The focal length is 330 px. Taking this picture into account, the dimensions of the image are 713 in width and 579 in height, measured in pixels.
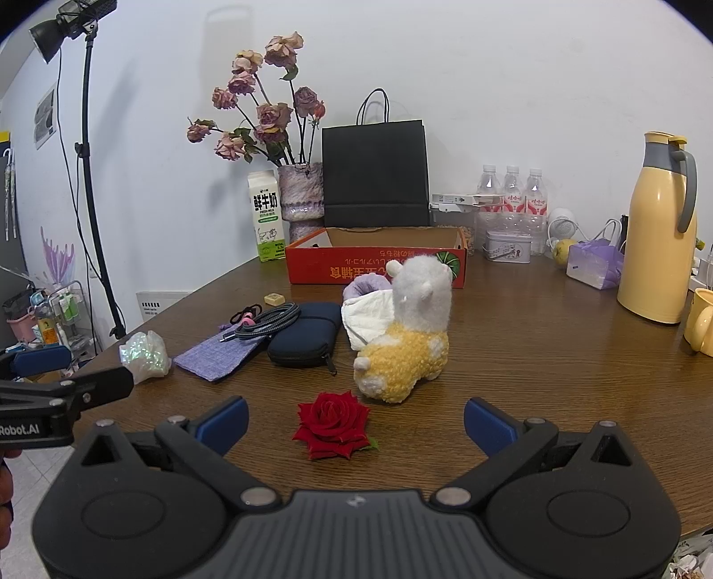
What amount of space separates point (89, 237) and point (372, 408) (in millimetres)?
1690

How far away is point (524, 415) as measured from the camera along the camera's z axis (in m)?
0.257

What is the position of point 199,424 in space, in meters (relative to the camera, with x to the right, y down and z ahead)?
(-0.049, 0.032, 0.091)

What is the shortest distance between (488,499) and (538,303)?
49.9 centimetres

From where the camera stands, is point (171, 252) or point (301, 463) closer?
point (301, 463)

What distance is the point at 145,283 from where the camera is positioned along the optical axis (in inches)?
47.03

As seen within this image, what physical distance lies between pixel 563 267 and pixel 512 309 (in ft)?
0.973

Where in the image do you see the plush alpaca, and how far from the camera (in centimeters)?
(412, 330), 28.8 centimeters

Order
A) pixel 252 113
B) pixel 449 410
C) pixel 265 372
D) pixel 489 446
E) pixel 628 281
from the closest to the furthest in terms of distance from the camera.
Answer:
pixel 489 446, pixel 449 410, pixel 265 372, pixel 628 281, pixel 252 113

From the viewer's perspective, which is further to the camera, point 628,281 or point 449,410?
point 628,281

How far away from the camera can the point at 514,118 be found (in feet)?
2.145

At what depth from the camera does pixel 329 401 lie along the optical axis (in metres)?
0.242

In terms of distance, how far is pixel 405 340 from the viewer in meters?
0.283

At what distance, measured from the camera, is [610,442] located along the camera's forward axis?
6.7 cm

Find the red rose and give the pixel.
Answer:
(333, 423)

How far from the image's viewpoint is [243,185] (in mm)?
918

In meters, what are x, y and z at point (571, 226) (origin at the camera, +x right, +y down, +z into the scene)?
(0.523, -0.233, 0.666)

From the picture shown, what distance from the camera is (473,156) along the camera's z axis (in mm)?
730

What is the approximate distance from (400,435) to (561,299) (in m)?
0.404
